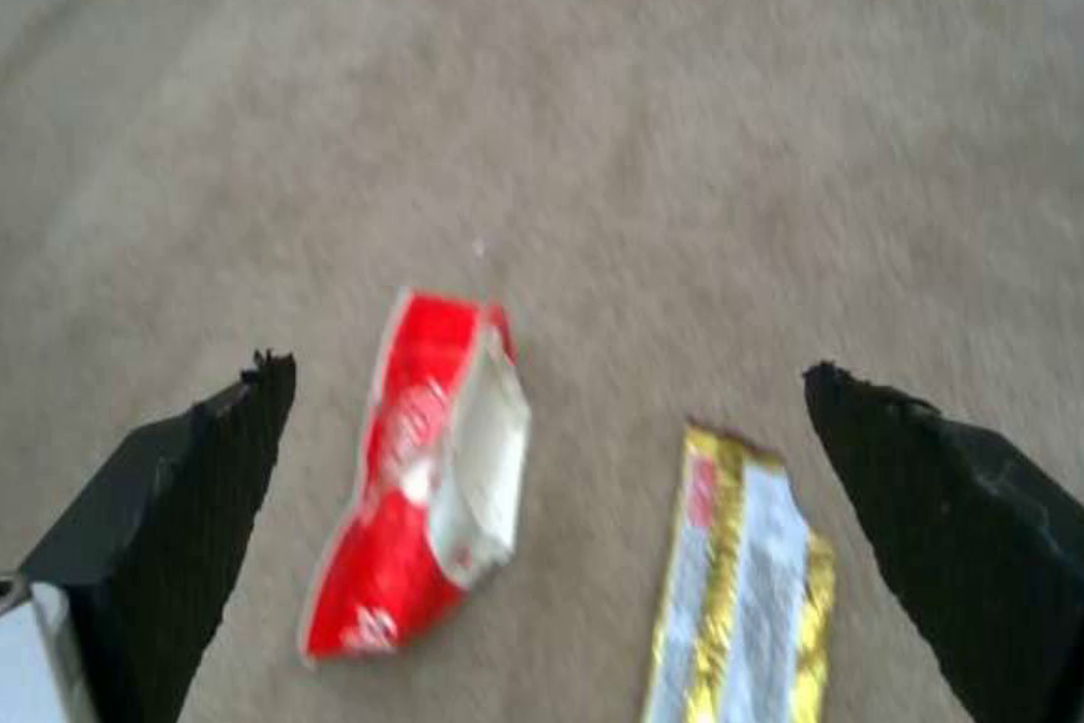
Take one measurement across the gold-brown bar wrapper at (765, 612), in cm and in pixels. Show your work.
Physical size ≈ 7.5 cm
Opposite edges: (662, 596), (828, 623)
Apparent size = √((828 − 662)² + (623 − 596)²) = 168 px
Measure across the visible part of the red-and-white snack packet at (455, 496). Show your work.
Physical size ≈ 8.6 cm
Opposite edges: (359, 470), (517, 514)
Apparent size = √((517 − 359)² + (514 − 470)²) = 164 px
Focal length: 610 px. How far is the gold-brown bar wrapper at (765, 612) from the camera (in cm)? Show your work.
Distance = focal length × physical size / apparent size = 610 × 7.5 / 168 = 27.2 cm
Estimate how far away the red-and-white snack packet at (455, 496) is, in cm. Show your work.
Distance = focal length × physical size / apparent size = 610 × 8.6 / 164 = 32.0 cm
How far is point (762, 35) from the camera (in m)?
0.491
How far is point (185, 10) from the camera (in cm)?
61.6
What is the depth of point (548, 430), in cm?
34.6
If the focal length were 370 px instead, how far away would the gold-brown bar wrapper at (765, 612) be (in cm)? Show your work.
Distance = focal length × physical size / apparent size = 370 × 7.5 / 168 = 16.5 cm
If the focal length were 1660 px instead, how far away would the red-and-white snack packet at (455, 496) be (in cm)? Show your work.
Distance = focal length × physical size / apparent size = 1660 × 8.6 / 164 = 87.0 cm
